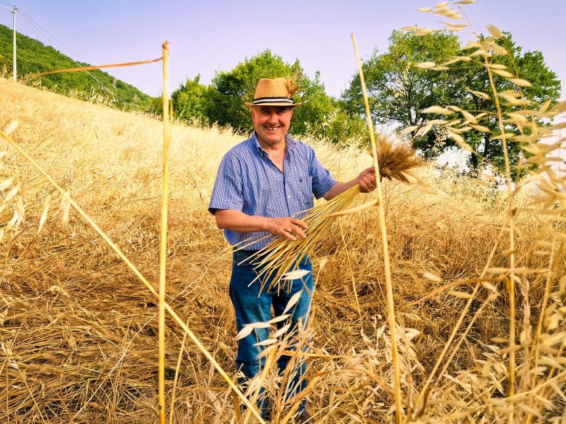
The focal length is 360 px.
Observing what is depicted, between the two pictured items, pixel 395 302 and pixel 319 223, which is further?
pixel 395 302

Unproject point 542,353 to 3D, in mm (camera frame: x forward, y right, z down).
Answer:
(1928, 1380, 756)

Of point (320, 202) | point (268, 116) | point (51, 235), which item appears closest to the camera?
point (268, 116)

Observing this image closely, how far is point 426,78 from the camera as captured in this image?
21891 mm

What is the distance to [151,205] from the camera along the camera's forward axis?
3.84 meters

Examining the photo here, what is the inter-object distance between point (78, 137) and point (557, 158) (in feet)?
19.8

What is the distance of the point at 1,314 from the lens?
1.75 m

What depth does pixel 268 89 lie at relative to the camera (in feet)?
6.72

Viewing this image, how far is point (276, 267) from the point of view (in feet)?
5.77

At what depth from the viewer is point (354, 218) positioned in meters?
3.65

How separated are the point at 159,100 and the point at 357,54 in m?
26.9

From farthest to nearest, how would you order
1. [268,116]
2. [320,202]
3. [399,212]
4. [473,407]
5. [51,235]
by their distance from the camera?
[320,202], [399,212], [51,235], [268,116], [473,407]

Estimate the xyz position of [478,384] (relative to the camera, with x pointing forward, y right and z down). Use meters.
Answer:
(0.88, 0.47, 0.42)

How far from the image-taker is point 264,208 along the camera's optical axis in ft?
6.62

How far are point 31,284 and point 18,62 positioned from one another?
32306mm

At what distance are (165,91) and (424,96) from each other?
2391 centimetres

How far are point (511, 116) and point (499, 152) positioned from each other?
23.2 meters

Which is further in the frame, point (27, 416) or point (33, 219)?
point (33, 219)

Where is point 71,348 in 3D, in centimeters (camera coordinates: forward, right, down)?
(219, -128, 82)

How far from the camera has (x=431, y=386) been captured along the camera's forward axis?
75 cm

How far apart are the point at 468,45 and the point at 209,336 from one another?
2.30 meters

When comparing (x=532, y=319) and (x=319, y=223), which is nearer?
(x=319, y=223)

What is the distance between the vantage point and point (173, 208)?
13.2ft
